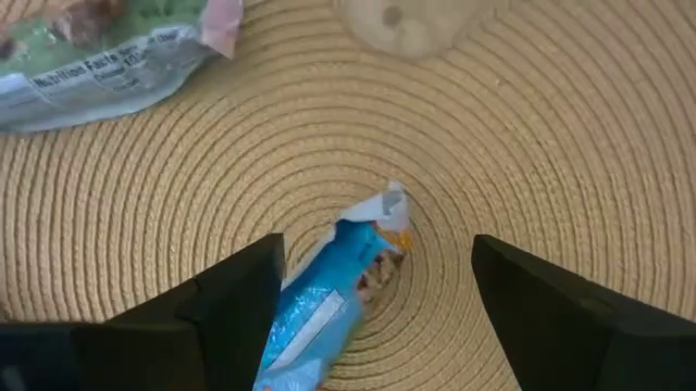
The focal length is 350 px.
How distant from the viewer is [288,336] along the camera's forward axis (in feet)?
0.356

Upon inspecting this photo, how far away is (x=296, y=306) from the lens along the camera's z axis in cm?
10.7

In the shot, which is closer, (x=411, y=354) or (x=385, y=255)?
(x=385, y=255)

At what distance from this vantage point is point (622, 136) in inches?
4.72

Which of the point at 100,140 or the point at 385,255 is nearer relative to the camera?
the point at 385,255

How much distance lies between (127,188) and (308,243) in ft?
0.249

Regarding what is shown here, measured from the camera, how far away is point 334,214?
131mm

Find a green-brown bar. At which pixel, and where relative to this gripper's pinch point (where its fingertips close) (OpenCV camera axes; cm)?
(98, 65), offset (-9.3, -6.1, 0.7)

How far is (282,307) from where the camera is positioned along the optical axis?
4.28 inches

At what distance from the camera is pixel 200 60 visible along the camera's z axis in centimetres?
11.7

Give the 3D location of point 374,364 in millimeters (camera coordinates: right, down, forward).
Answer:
(11, 65, 133)

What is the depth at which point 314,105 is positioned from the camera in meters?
0.129

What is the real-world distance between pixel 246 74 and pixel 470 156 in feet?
0.288

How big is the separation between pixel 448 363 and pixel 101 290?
0.141 m

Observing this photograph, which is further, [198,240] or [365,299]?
[198,240]

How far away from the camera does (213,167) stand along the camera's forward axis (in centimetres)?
13.6

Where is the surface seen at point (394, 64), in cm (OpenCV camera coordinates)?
(1.7, -4.6, 12.6)

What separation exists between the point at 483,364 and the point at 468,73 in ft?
0.347
